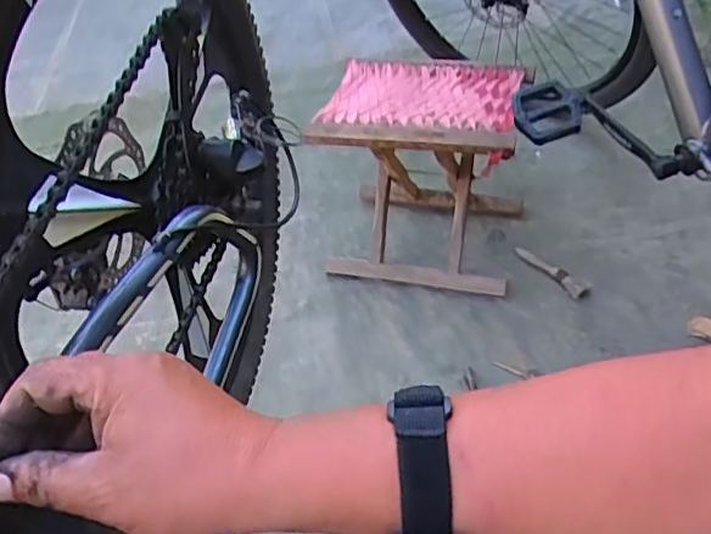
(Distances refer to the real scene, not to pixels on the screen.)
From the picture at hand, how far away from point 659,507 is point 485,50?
176.2 centimetres

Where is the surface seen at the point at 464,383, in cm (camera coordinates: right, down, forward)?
(16.3, 17.4, 103.1)

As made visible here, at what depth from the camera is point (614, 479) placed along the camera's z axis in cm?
26.4

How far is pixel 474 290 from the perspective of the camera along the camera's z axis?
1.158 metres

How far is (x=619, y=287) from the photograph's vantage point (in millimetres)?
1103

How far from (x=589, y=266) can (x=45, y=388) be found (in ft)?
3.284

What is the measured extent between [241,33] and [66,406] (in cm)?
50.9

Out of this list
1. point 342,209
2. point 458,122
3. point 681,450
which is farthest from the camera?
point 342,209

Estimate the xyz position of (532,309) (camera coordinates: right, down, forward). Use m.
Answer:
(0.286, 0.068, 1.112)

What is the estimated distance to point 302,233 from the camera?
4.182ft

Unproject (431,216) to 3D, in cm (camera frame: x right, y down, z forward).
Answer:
(15.1, -10.0, 136.4)

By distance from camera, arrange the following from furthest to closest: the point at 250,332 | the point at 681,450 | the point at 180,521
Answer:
the point at 250,332 → the point at 180,521 → the point at 681,450

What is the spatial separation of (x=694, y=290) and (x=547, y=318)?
0.782ft

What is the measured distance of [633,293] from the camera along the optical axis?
1.094 metres

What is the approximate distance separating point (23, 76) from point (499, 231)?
1429 mm

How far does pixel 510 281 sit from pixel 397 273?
0.192 m

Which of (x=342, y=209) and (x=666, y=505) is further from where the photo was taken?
(x=342, y=209)

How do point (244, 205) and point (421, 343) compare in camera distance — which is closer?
point (244, 205)

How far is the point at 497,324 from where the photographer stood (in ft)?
3.611

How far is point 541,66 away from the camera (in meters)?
1.626

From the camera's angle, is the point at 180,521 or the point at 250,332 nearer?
the point at 180,521

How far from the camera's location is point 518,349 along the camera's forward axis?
1.054 metres

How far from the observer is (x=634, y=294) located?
1.093 m
